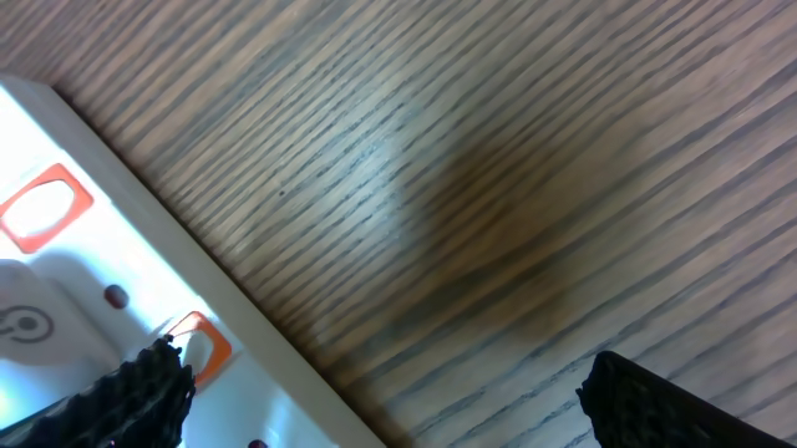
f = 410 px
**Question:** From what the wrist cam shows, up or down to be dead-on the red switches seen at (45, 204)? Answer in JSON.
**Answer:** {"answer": "up"}

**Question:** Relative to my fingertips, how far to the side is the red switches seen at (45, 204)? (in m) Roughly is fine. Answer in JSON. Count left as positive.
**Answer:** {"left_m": 0.09}

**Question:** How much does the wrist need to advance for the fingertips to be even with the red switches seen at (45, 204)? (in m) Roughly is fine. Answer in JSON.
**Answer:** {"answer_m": 0.03}

